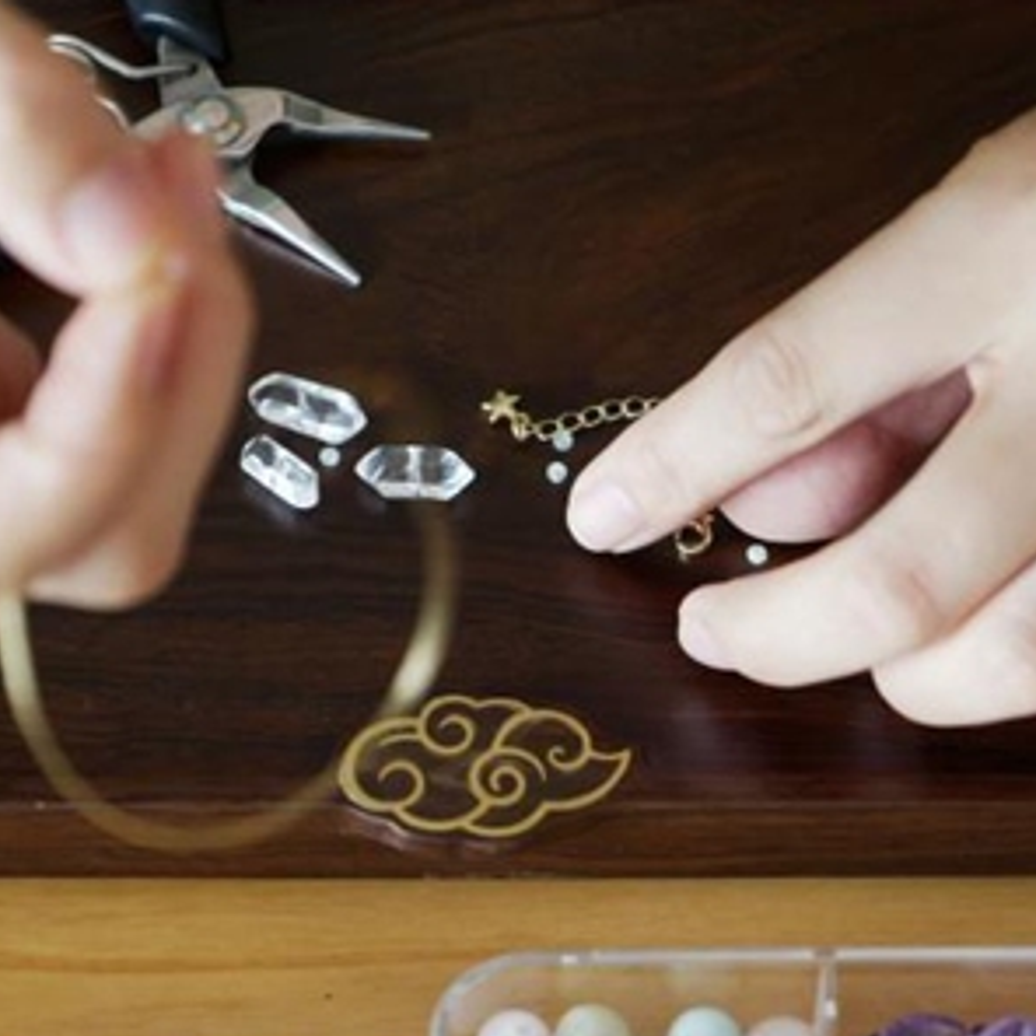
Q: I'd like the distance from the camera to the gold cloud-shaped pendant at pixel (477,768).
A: 72.3 centimeters
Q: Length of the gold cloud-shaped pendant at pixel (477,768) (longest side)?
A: 3.7 centimeters
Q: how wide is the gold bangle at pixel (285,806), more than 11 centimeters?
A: No
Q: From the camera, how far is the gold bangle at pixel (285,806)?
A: 72.1 centimeters
